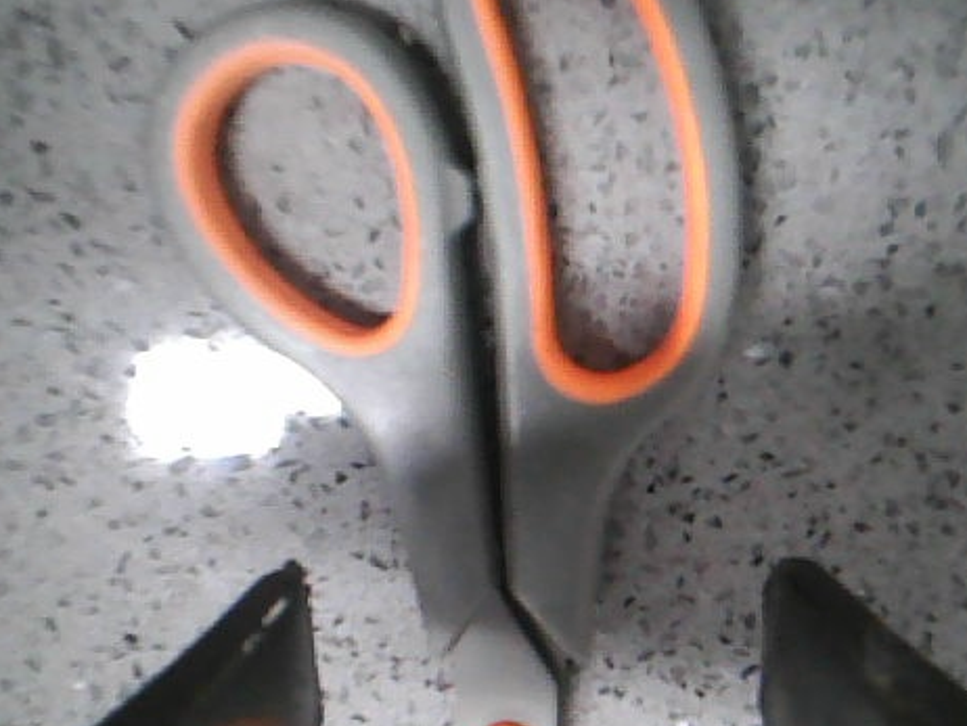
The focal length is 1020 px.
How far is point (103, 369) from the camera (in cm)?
15.4
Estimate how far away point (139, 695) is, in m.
0.09
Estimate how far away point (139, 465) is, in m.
0.16
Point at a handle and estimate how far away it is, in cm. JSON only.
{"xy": [574, 419], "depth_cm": 14.0}
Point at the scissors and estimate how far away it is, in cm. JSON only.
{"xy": [499, 513], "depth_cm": 14.6}
